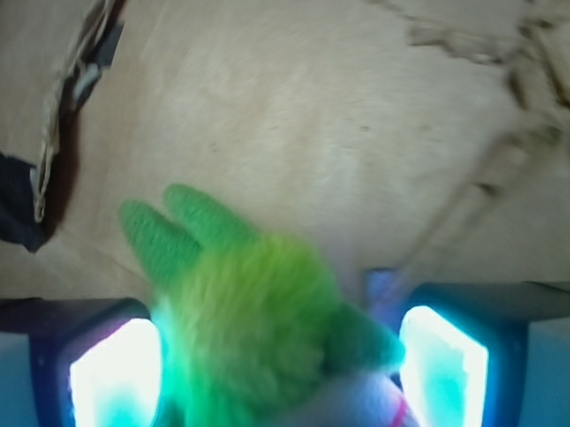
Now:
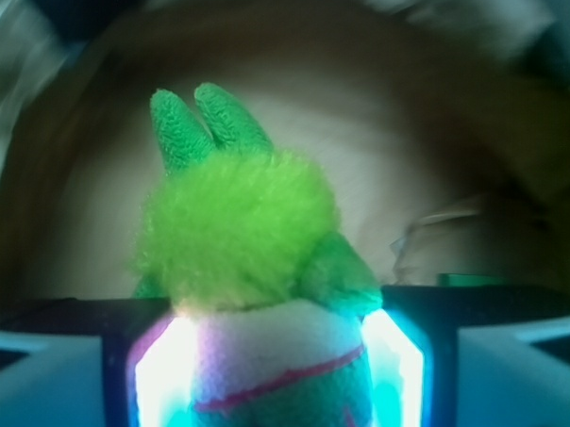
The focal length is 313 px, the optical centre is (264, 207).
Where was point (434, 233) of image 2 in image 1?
out of view
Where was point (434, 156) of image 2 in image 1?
out of view
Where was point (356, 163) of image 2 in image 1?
out of view
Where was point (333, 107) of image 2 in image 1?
out of view
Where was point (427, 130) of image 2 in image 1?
out of view
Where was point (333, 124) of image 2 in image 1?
out of view
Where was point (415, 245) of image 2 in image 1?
out of view
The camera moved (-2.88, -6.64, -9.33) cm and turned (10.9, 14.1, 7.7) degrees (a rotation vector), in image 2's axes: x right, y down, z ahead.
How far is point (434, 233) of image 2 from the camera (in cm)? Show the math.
In image 1: out of view, so can't triangulate
Estimated depth ≈ 18.2 cm
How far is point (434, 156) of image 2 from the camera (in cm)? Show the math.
In image 1: out of view, so can't triangulate
Estimated depth ≈ 18.8 cm
